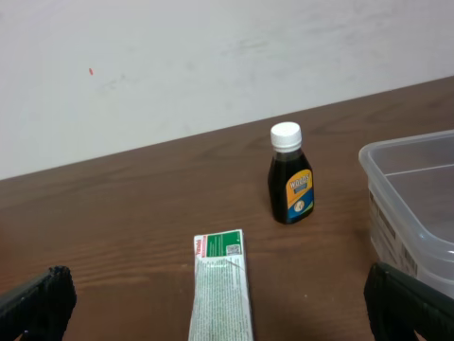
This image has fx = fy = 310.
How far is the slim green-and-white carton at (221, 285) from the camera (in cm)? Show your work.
True size: about 4.5 cm
Opposite edges: (195, 285), (247, 285)
Size in pixels = 247 - 195 = 52 px
Depth = focal length * true size / size in pixels = 310 * 4.5 / 52 = 26.8 cm
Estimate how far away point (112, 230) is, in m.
0.416
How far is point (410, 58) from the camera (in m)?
0.564
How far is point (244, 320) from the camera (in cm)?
23.2
